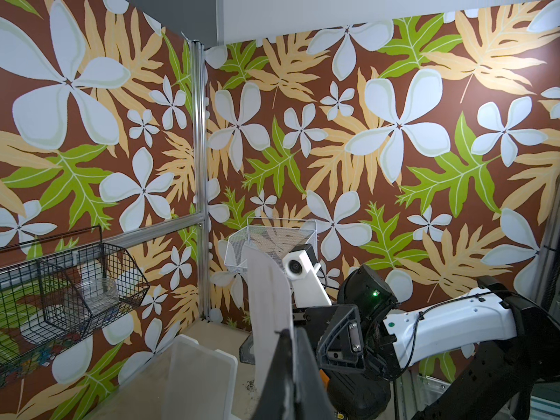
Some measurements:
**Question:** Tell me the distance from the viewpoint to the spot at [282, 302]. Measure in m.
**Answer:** 0.105

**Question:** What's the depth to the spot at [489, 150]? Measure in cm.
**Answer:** 54.4

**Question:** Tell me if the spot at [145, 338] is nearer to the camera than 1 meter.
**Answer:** Yes

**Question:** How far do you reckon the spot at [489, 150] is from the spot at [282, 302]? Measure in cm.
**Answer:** 69.9

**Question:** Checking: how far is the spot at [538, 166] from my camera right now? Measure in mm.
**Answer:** 513

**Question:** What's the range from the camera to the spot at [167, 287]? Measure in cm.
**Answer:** 83.2

